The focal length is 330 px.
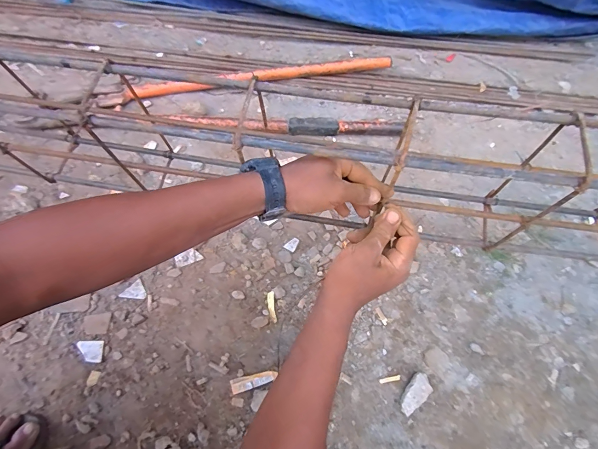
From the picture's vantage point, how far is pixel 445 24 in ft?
3.162

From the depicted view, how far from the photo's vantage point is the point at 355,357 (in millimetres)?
617

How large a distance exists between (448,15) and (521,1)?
0.229 meters

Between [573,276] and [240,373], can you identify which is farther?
[573,276]

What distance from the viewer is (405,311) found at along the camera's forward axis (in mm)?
661

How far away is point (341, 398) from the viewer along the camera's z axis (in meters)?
0.590

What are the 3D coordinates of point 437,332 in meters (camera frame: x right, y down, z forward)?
(0.267, 0.209, 0.642)

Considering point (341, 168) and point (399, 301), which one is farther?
point (399, 301)

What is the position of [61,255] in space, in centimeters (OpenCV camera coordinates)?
(-19.5, 2.5, 27.9)

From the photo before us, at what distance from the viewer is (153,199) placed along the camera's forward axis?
0.312m

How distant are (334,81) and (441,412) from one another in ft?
2.636

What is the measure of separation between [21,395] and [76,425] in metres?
0.114

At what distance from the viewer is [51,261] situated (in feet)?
0.904

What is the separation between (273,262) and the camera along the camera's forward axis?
69.6cm

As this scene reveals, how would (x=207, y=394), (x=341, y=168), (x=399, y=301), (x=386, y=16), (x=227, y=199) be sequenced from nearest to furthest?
(x=227, y=199)
(x=341, y=168)
(x=207, y=394)
(x=399, y=301)
(x=386, y=16)

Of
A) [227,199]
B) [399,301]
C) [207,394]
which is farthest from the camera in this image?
[399,301]

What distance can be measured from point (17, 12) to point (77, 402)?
1157 mm

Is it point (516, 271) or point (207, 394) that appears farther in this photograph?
point (516, 271)

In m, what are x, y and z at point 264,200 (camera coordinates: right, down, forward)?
(-0.035, -0.025, 0.349)

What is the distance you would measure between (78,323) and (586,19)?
1496 millimetres

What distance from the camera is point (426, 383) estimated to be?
1.902 ft

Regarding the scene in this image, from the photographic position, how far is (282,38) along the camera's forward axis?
3.429 feet

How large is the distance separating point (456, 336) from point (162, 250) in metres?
0.562
